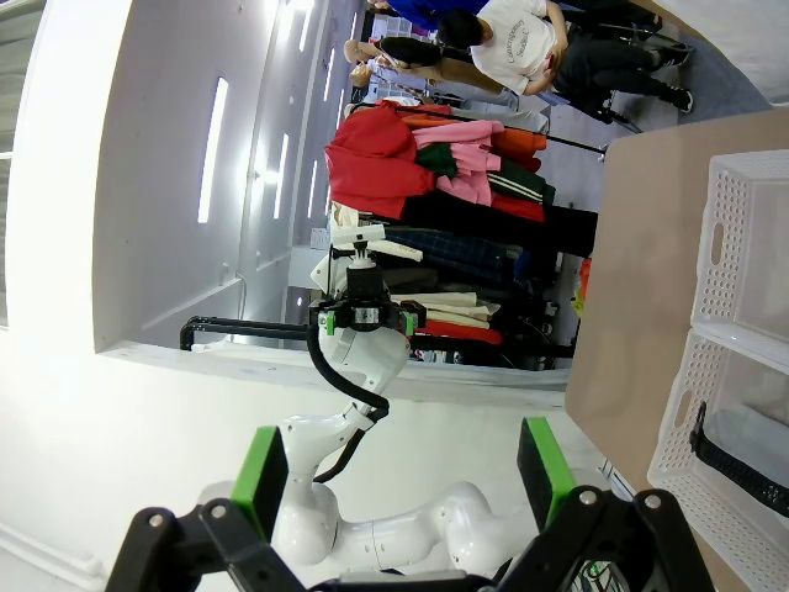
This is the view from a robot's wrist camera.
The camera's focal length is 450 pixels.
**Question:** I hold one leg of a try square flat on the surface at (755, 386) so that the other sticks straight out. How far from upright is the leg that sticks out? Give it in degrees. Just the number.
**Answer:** 0

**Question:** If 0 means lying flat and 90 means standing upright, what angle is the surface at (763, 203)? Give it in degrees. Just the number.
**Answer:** 2

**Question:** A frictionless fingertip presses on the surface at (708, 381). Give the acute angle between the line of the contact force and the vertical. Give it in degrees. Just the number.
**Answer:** 82

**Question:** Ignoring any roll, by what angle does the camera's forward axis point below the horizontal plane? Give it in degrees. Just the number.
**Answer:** 4

